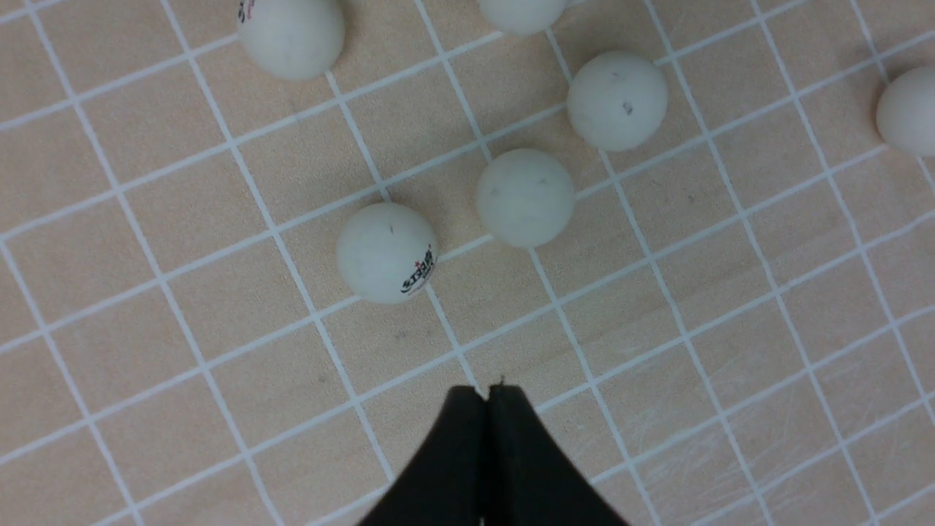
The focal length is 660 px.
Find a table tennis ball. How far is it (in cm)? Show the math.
Position in the image: (618, 93)
Edge pixels: (595, 146), (640, 56)
Span in pixels = sqrt((640 - 595)^2 + (146 - 56)^2) = 101 px
Actual span ≈ 3.8 cm
Distance = focal length * actual span / span in pixels = 660 * 3.8 / 101 = 24.8 cm
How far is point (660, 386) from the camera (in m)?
0.296
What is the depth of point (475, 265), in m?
0.285
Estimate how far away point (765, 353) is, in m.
0.303
